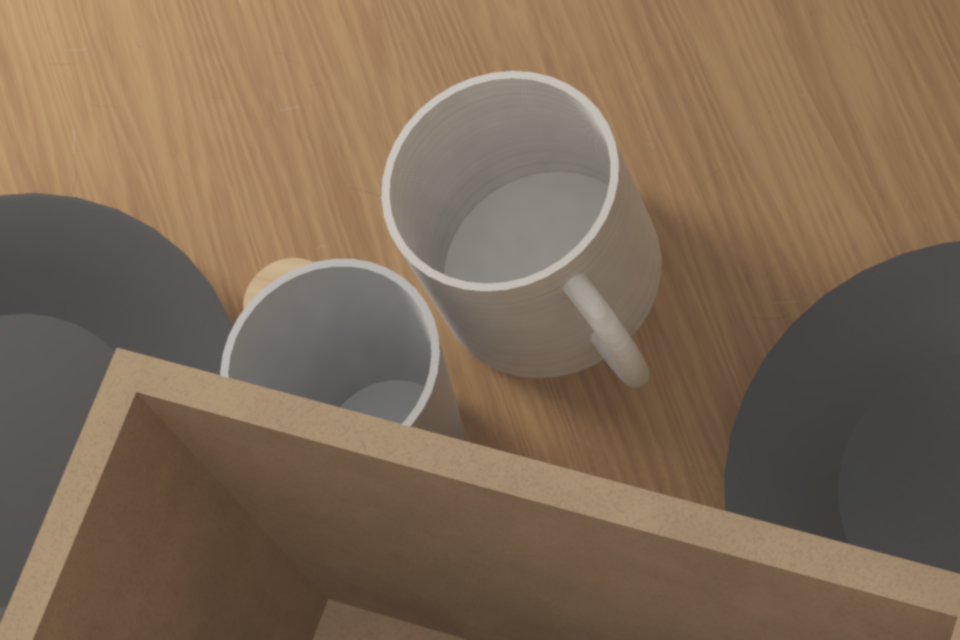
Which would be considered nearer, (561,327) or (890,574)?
(890,574)

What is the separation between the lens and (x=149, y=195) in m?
1.242

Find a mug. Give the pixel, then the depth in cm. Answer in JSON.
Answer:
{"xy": [515, 216], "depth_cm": 119.2}

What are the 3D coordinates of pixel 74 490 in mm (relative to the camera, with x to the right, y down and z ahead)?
(-130, 55, 945)

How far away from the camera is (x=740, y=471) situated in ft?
3.652

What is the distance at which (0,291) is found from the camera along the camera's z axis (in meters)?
1.233

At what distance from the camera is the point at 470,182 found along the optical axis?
1.182 meters

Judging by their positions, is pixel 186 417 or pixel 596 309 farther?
pixel 596 309

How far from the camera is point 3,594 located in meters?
1.180

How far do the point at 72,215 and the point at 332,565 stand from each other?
22.3 centimetres

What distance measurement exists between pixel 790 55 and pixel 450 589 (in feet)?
0.922

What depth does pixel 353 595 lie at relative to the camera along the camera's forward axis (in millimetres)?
1124

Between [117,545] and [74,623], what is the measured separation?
3.1 centimetres

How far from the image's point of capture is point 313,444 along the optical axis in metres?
0.936

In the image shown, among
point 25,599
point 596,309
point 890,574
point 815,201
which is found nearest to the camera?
point 890,574

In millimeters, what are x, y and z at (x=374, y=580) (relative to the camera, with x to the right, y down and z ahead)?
(-39, 96, 1087)

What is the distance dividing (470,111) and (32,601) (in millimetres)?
302

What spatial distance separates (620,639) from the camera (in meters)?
1.035
